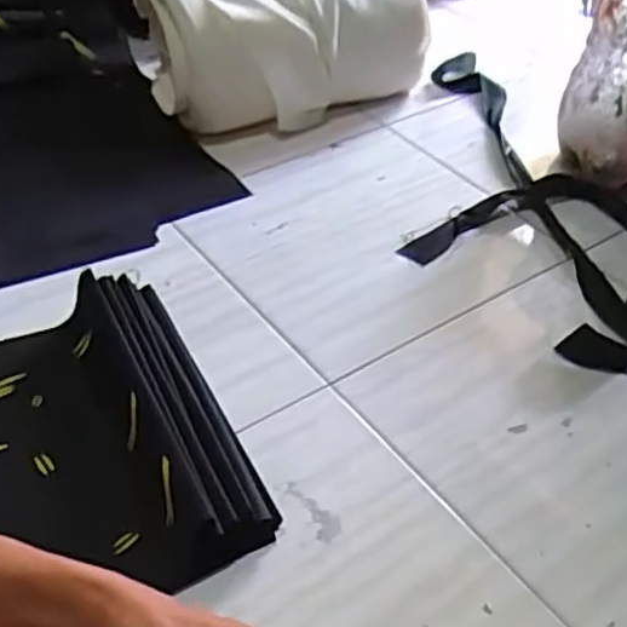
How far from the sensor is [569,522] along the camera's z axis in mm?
675

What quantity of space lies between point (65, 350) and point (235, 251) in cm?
25.2

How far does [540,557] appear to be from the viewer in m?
0.651

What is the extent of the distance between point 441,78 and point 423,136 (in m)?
0.127

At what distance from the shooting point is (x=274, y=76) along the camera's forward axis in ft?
3.499

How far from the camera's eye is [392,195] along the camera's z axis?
102.2 centimetres

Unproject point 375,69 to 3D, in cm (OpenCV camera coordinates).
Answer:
(9.2, -35.3, 114.2)

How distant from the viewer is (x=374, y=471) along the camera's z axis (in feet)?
2.339

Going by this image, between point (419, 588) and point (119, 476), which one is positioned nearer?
point (419, 588)

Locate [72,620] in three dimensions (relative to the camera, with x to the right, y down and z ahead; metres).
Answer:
(-0.120, 0.153, 0.373)

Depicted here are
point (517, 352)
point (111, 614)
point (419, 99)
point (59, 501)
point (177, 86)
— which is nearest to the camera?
point (111, 614)

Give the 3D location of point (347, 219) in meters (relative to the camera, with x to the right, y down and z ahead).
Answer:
(0.045, -0.118, 0.985)

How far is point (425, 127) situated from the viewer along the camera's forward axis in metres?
1.155

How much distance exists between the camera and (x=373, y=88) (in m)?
1.170

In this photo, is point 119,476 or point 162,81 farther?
point 162,81

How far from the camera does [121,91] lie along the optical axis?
1160 mm

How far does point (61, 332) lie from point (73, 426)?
13.6 cm

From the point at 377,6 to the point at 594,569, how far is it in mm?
788

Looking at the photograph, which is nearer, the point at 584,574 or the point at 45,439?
the point at 584,574

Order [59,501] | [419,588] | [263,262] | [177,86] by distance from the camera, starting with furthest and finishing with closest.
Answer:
[177,86] → [263,262] → [59,501] → [419,588]

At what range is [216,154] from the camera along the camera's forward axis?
3.582ft

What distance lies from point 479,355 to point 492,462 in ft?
0.457

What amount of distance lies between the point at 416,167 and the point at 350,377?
0.398 metres
